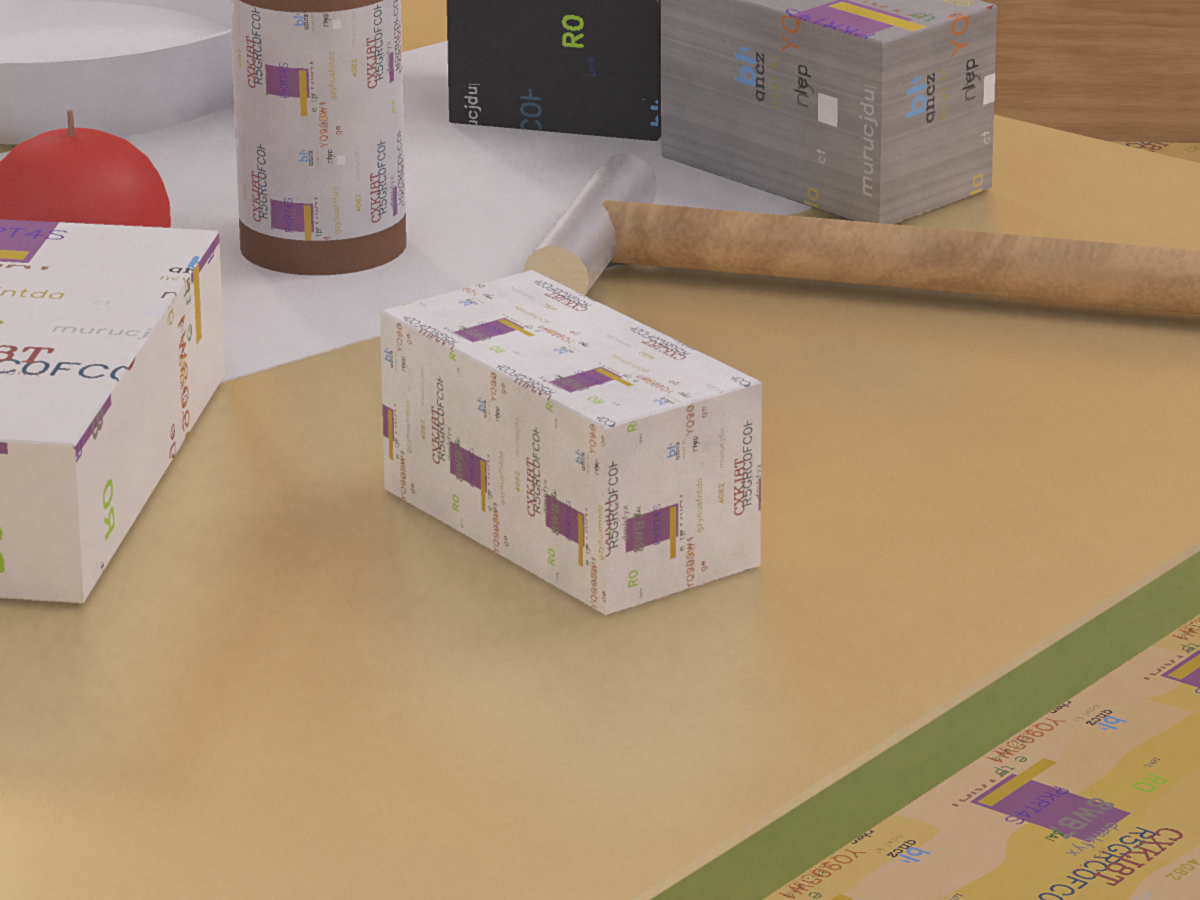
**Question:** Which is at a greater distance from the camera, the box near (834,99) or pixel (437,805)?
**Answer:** box near (834,99)

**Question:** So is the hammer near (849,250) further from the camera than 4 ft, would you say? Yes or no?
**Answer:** yes

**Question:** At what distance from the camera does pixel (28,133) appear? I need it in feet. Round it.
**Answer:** 7

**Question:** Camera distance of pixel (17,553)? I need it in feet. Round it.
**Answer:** 5

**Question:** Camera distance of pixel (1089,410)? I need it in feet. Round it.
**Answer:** 6

